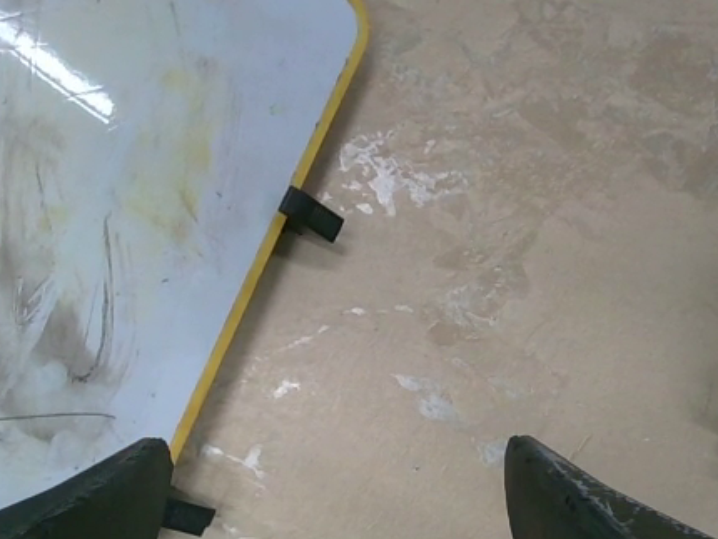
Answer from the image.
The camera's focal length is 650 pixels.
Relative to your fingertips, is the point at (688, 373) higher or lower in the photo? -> higher
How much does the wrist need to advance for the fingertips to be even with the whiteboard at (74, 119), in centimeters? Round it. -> 16
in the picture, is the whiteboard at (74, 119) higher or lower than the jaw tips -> higher
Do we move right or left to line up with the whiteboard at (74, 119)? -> left
